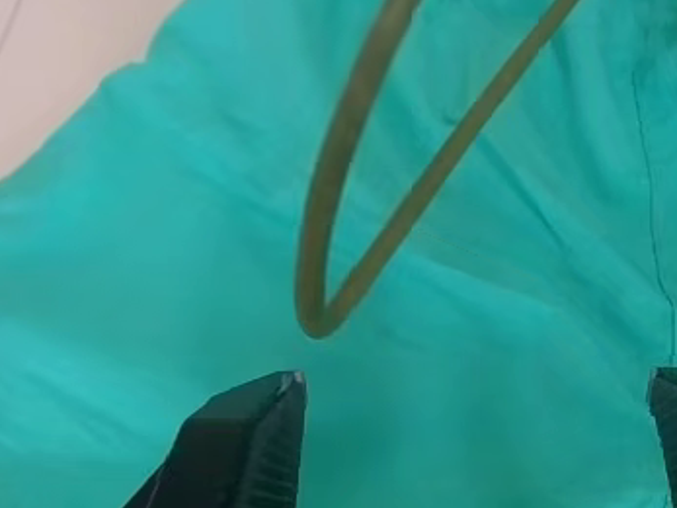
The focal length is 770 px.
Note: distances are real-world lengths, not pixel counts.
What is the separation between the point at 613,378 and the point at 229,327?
0.341ft

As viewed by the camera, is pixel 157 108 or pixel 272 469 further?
pixel 157 108

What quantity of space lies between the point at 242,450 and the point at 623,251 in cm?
15.6

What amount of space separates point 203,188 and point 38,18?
0.141 meters

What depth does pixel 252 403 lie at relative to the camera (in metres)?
0.089

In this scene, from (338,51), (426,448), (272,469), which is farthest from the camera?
(338,51)

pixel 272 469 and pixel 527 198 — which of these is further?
pixel 527 198

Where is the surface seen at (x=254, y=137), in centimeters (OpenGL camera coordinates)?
(-2.5, 3.5, -24.6)

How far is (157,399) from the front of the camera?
208 mm

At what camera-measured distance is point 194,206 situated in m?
0.240

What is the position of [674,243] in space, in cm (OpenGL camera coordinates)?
(9.3, 0.3, -20.7)

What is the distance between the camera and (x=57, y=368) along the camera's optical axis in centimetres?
21.0

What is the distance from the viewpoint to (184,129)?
251 millimetres

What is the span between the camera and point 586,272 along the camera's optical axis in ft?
0.667

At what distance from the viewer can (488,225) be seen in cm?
21.8

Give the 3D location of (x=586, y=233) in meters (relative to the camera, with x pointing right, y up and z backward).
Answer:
(0.068, 0.006, -0.208)

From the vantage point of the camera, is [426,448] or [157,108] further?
[157,108]

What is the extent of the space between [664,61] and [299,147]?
0.117m

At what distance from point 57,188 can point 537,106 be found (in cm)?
15.0

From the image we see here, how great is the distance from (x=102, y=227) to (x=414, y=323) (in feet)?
0.322

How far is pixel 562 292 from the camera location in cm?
20.1

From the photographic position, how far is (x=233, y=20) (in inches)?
10.51

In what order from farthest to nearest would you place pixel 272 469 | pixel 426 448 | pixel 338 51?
1. pixel 338 51
2. pixel 426 448
3. pixel 272 469
